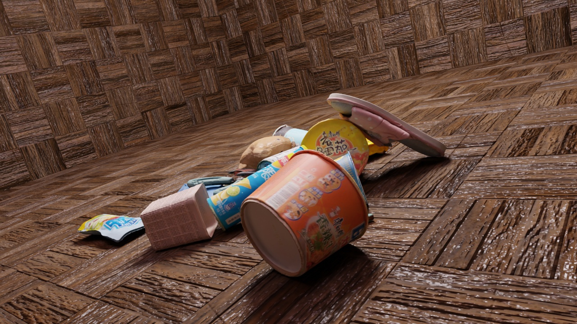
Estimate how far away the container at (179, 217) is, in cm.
77.5
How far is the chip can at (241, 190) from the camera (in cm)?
78.1
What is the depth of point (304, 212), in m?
0.50
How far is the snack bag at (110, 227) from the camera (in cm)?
92.8
